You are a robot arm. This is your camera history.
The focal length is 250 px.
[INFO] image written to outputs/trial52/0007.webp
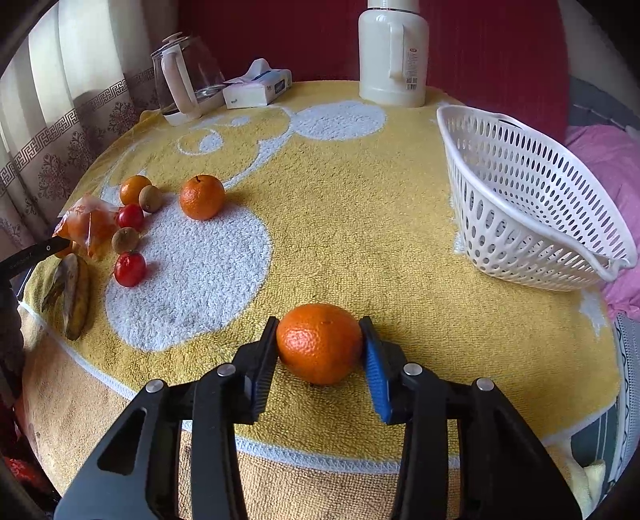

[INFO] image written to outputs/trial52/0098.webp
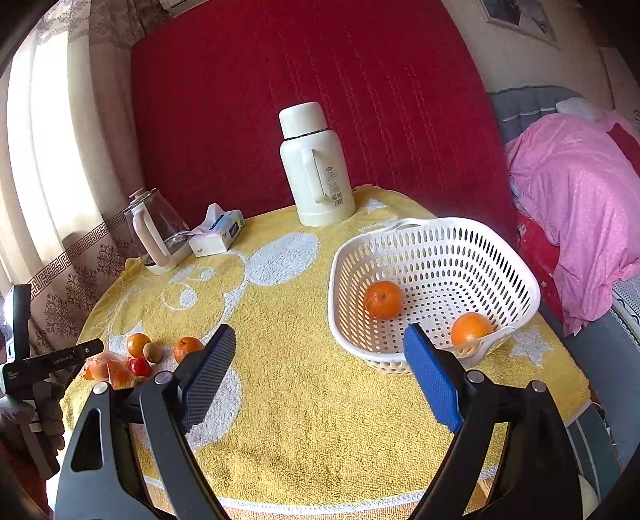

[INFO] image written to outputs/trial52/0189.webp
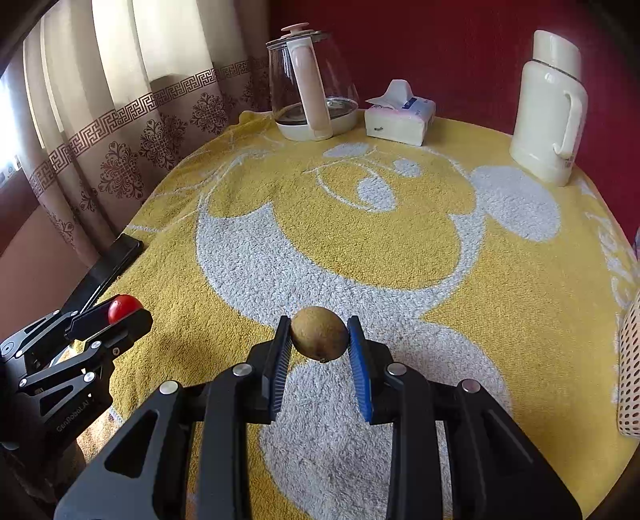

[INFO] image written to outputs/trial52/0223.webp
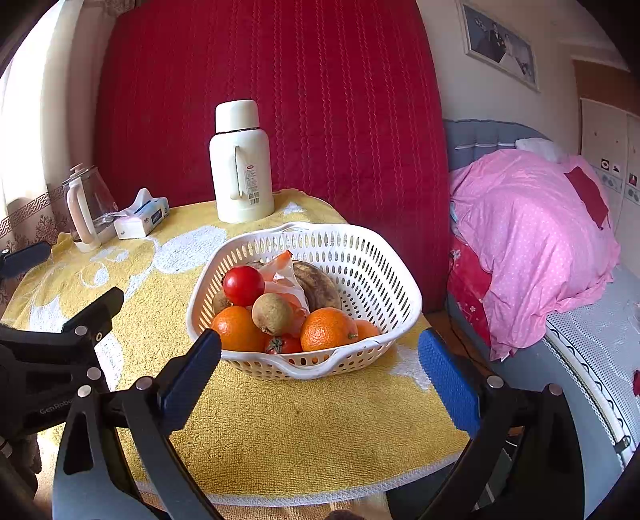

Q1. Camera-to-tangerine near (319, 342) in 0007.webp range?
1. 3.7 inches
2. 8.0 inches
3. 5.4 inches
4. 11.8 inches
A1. 1.

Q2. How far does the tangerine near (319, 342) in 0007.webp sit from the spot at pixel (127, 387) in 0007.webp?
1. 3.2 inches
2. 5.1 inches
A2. 2.

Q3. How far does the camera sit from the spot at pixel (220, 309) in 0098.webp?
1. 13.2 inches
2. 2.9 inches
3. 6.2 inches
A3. 1.

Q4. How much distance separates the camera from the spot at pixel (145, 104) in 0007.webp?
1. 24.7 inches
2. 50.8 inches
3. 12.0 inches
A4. 1.

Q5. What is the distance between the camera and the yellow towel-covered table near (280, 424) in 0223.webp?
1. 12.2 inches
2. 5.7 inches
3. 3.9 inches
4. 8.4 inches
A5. 2.

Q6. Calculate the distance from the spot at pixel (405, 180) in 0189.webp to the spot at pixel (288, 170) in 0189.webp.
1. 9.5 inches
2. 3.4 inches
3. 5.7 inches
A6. 3.

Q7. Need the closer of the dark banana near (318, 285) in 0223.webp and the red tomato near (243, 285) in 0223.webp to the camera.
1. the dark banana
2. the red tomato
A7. 2.

